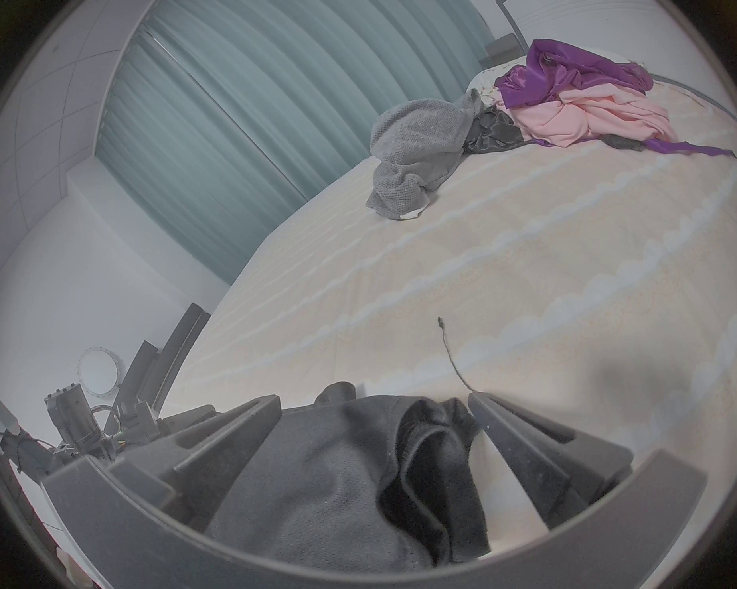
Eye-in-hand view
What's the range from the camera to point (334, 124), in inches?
43.3
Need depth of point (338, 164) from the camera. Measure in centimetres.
129.8
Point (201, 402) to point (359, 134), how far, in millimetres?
1532
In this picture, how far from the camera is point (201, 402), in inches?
12.9
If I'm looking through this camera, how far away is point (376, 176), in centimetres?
26.7
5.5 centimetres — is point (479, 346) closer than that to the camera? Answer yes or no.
No
